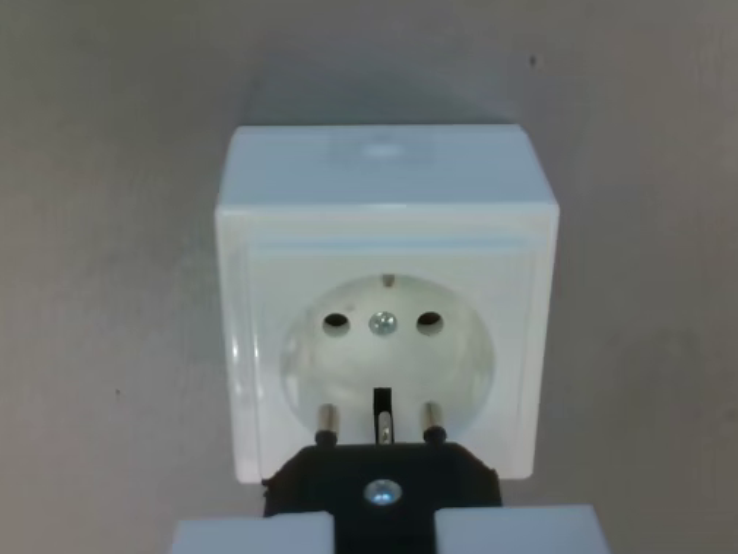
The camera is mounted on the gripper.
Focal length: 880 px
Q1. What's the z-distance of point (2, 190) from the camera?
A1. It's about 201 millimeters away.

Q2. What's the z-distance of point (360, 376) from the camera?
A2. It's about 184 millimeters away.

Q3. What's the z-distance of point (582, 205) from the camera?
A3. It's about 207 millimeters away.

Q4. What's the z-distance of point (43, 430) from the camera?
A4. It's about 229 millimeters away.

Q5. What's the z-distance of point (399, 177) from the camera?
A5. It's about 167 millimeters away.

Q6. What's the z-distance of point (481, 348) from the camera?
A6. It's about 169 millimeters away.

